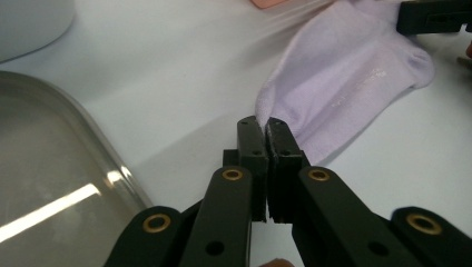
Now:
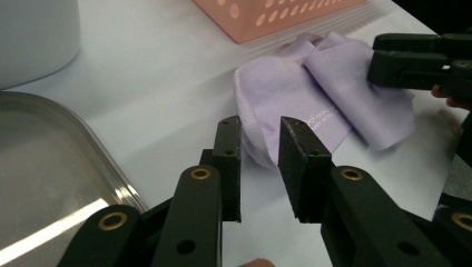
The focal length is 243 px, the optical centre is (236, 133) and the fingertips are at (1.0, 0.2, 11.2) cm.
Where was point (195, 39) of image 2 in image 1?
[211, 4]
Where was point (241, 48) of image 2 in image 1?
[263, 15]
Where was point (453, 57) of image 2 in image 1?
out of view
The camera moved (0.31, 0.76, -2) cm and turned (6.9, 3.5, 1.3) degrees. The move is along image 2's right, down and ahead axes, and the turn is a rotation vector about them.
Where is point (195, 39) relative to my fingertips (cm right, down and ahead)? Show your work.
Match in image 1: (211, 4)
Lens distortion: small
With the camera's turn undone = (211, 4) rotated by (-6.9, -3.5, -1.3) degrees = (195, 39)
Disparity in x = 195 - 195 = 0 px, too small to triangulate
Depth by eye ≈ 17.6 cm
Right of the camera = (x - centre x) × depth / focal length = (195 - 236) × 17.6 / 243 = -3.0 cm
Down from the camera = (y - centre y) × depth / focal length = (39 - 133) × 17.6 / 243 = -6.8 cm
From the fingertips = (right, down, depth) - fingertips = (-3.0, -6.8, 17.6) - (1.0, 0.2, 11.2) = (-4.0, -7.0, 6.4) cm
Would the fingertips close on that exact spot? no
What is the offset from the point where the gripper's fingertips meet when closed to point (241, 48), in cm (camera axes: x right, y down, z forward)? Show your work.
Match in image 1: (263, 15)
Lens distortion: small
With the camera's turn undone = (263, 15) rotated by (-6.9, -3.5, -1.3) degrees = (245, 49)
Disparity in x = 245 - 241 = 4 px, too small to triangulate
Depth by eye ≈ 18.8 cm
Right of the camera = (x - centre x) × depth / focal length = (241 - 236) × 18.8 / 243 = 0.4 cm
Down from the camera = (y - centre y) × depth / focal length = (48 - 133) × 18.8 / 243 = -6.6 cm
From the fingertips = (right, down, depth) - fingertips = (0.4, -6.6, 18.8) - (1.0, 0.2, 11.2) = (-0.6, -6.8, 7.6) cm
Would the fingertips close on that exact spot? no
